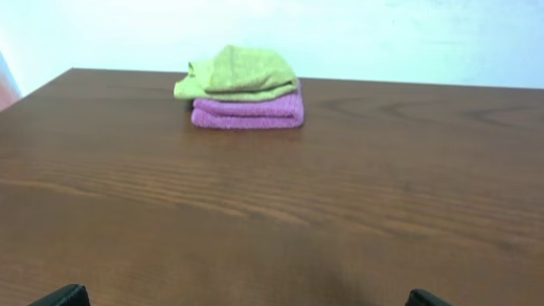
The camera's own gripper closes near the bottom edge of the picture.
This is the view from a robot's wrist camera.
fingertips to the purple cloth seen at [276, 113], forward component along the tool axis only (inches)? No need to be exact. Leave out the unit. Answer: 14
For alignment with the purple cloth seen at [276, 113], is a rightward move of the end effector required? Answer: Yes
